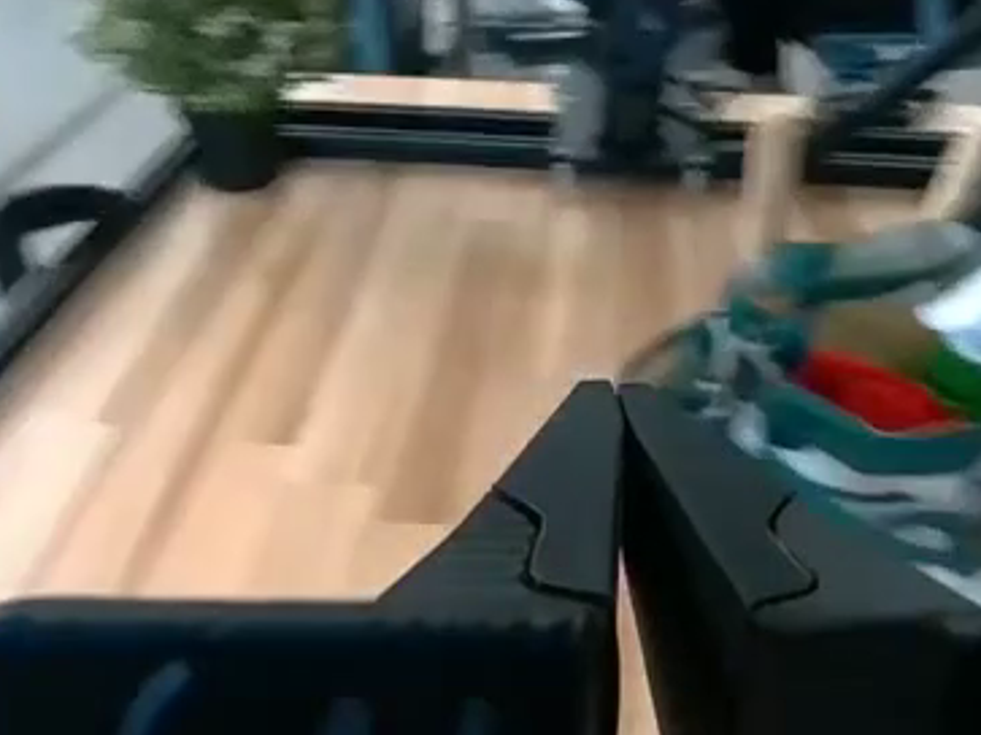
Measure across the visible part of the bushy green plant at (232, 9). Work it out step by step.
Real span ≈ 16.1 cm
Edge pixels: (94, 3), (340, 14)
Span in pixels = sqrt((340 - 94)^2 + (14 - 3)^2) = 246 px
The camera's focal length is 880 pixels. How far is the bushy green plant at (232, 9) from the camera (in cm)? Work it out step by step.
Depth = focal length * real span / span in pixels = 880 * 16.1 / 246 = 57.6 cm
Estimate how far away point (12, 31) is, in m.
3.344
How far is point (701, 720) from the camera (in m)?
0.072
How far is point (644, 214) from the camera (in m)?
0.674
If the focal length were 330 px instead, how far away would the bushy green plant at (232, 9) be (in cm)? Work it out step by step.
Depth = focal length * real span / span in pixels = 330 * 16.1 / 246 = 21.6 cm
